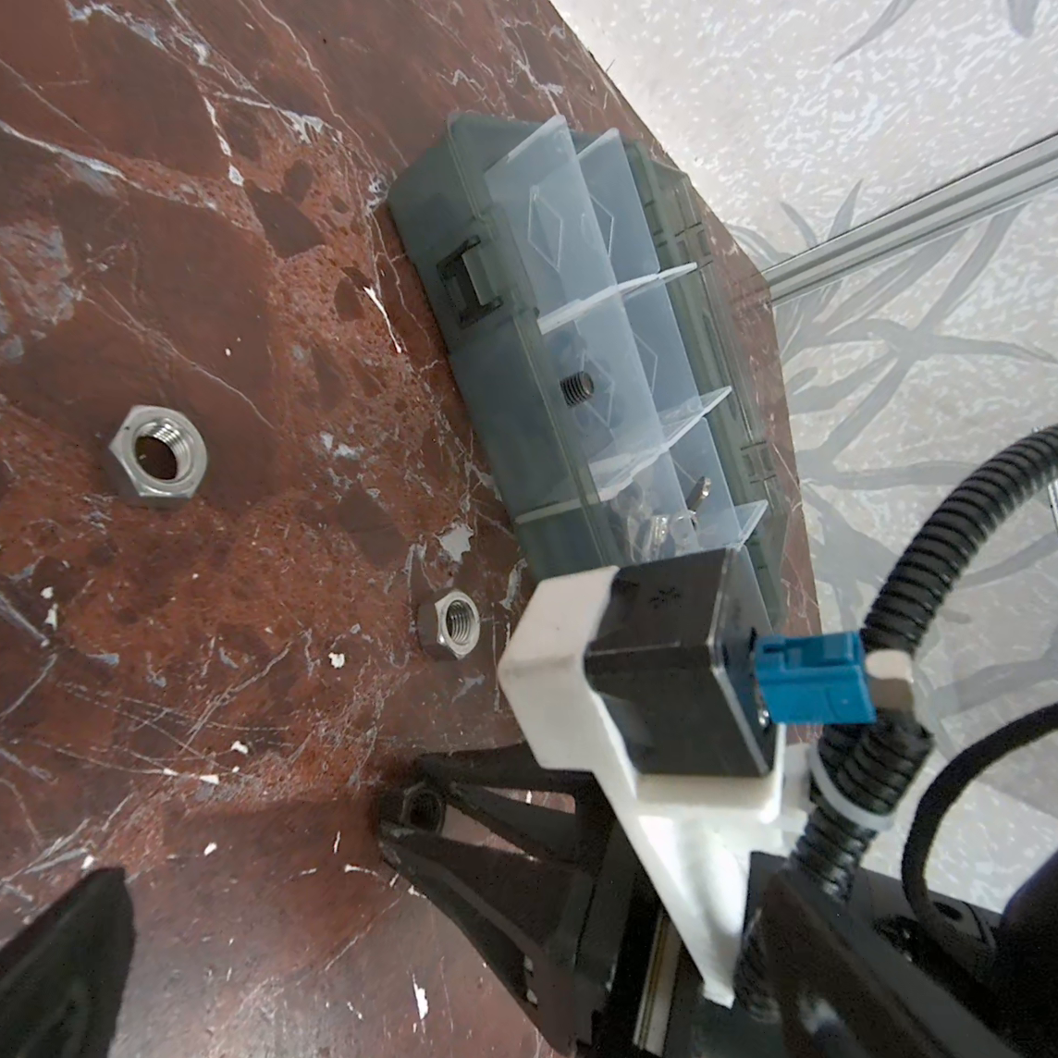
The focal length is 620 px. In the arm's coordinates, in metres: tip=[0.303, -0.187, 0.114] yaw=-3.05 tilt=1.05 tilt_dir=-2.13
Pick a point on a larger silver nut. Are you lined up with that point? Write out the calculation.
Larger silver nut: at (155, 470)
Where the gripper would land if lowered straight down: (155, 847)
Gap right in the picture ≈ -0.013 m
Gap up in the picture ≈ 0.095 m
Picture right, in the arm's axes = (cos(yaw), sin(yaw)) = (cos(-3.05), sin(-3.05)) = (-0.996, -0.091)
Picture up, in the arm's axes = (-sin(yaw), cos(yaw)) = (0.091, -0.996)
Move = gap right * picture right + gap up * picture up = -0.013 * (-0.996, -0.091) + 0.095 * (0.091, -0.996) = (0.022, -0.093) m
New position = tip + move = (0.303, -0.187) + (0.022, -0.093) = (0.325, -0.280) m
Length of the move = sqrt(0.022^2 + (-0.093)^2) = 0.096 m
Lined up (within 0.02 m)? 0.096 >= 0.02, so no
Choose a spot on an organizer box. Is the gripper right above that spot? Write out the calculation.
Organizer box: at (461, 315)
Where the gripper would land if lowered straight down: (155, 847)
Gap right in the picture ≈ 0.091 m
Gap up in the picture ≈ 0.188 m
Picture right, in the arm's axes = (cos(yaw), sin(yaw)) = (cos(-3.05), sin(-3.05)) = (-0.996, -0.091)
Picture up, in the arm's axes = (-sin(yaw), cos(yaw)) = (0.091, -0.996)
Move = gap right * picture right + gap up * picture up = 0.091 * (-0.996, -0.091) + 0.188 * (0.091, -0.996) = (-0.074, -0.196) m
New position = tip + move = (0.303, -0.187) + (-0.074, -0.196) = (0.229, -0.383) m
Length of the move = sqrt((-0.074)^2 + (-0.196)^2) = 0.210 m
Lined up (within 0.02 m)? 0.210 >= 0.02, so no
